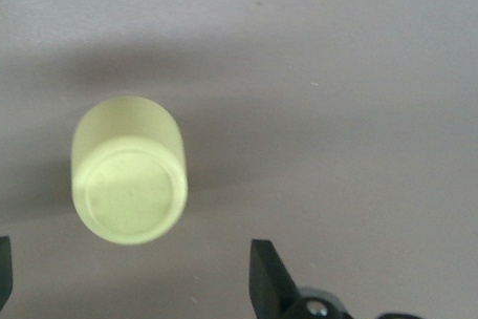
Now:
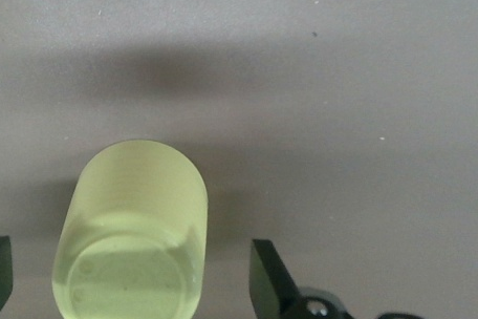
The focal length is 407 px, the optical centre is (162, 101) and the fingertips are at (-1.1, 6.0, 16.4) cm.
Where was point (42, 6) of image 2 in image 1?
out of view
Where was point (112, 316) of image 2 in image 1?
[123, 214]
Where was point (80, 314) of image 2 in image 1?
[98, 216]
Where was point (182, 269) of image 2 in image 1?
[172, 172]
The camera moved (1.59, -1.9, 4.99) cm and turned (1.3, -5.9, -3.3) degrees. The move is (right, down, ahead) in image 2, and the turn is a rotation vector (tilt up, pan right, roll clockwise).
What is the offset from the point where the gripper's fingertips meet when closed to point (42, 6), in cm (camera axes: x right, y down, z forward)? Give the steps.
Match in image 1: out of view, so can't triangulate
Depth ≈ 21.9 cm
Right of the camera = (x - centre x) · depth / focal length = (42 - 162) · 21.9 / 407 = -6.5 cm
Down from the camera = (y - centre y) · depth / focal length = (6 - 101) · 21.9 / 407 = -5.1 cm
Offset = (right, down, depth) - fingertips = (-6.5, -5.1, 21.9) - (-1.1, 6.0, 16.4) = (-5.4, -11.1, 5.5) cm
Would the fingertips close on that exact spot? no
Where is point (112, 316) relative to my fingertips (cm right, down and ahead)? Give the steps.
Match in image 1: (123, 214)
Lens distortion: small
Without the rotation = (123, 214) rotated by (-1.3, 5.9, 3.3) degrees = (158, 222)
Parallax in y = 222 - 316 = -94 px
Pixels from centre = 222 - 101 = 121 px
Depth = (focal length · move down - pixels from centre · move ahead) / parallax = (407 · (-1.9) - 121 · 4.99) / (-94) = (-773.3 - 603.79) / (-94) = -1377.09 / (-94) = 14.6 cm
Right of the camera = (x - centre x) · depth / focal length = (112 - 162) · 14.6 / 407 = -1.8 cm
Down from the camera = (y - centre y) · depth / focal length = (316 - 101) · 14.6 / 407 = 7.7 cm
Offset = (right, down, depth) - fingertips = (-1.8, 7.7, 14.6) - (-1.1, 6.0, 16.4) = (-0.7, 1.7, -1.8) cm
Would the fingertips close on that exact spot? maybe
